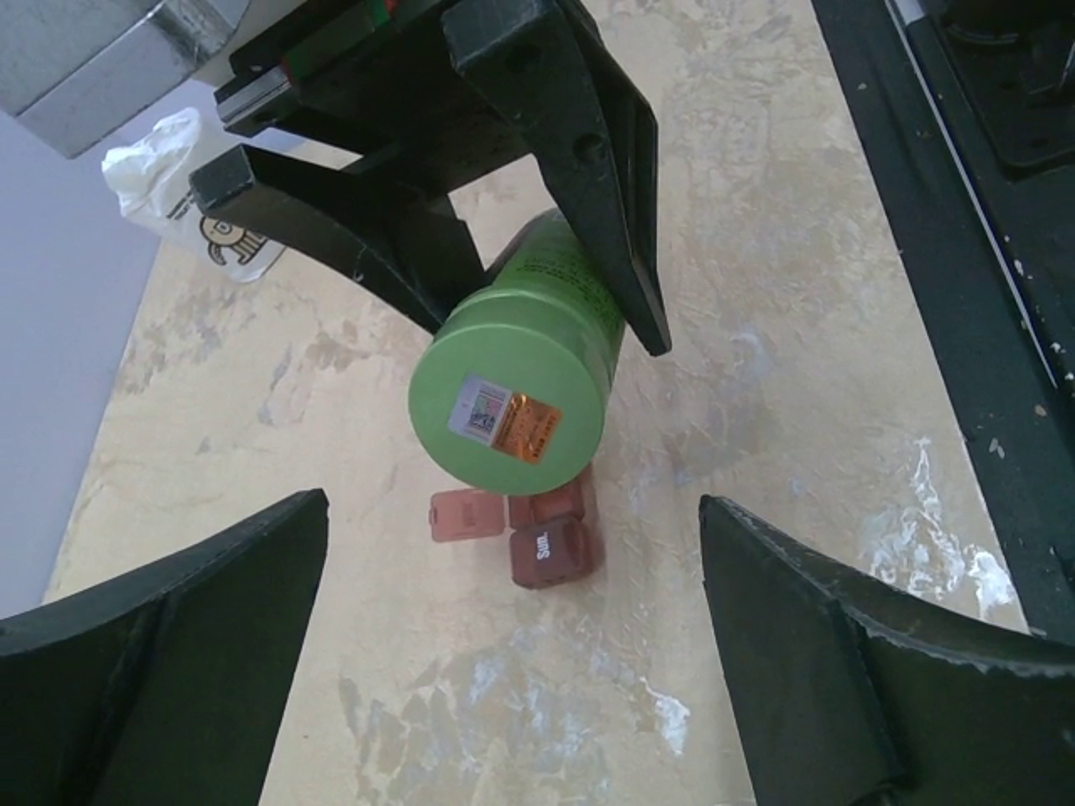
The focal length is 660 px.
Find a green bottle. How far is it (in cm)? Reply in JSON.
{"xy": [513, 378], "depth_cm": 15.5}
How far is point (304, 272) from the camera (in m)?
0.573
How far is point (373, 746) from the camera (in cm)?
34.9
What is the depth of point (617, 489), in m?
0.342
